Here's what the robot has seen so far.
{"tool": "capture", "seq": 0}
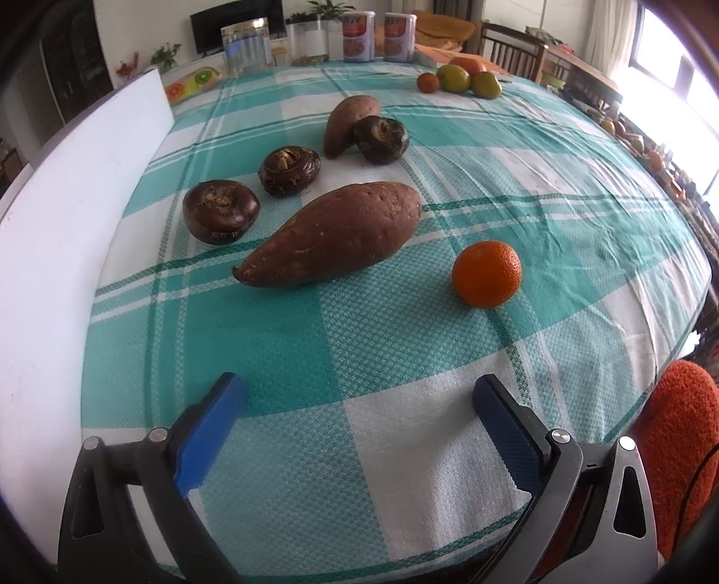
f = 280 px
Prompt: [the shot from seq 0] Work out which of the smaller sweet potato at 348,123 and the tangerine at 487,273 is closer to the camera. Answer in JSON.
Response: {"answer": "tangerine"}

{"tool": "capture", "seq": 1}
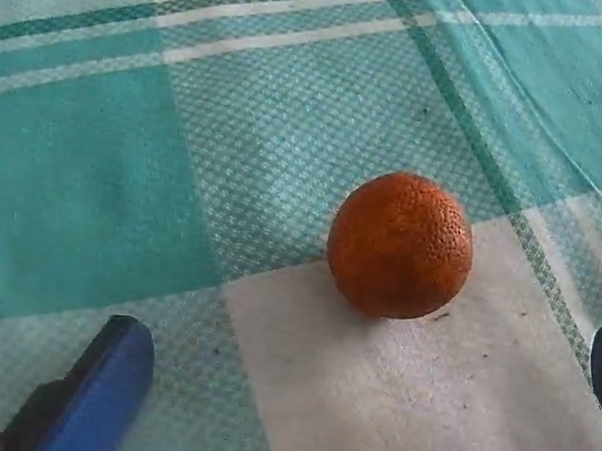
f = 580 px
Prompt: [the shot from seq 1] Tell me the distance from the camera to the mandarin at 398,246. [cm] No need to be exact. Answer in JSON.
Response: {"answer_cm": 12}

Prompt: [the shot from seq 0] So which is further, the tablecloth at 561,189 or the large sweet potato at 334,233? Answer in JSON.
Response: {"answer": "tablecloth"}

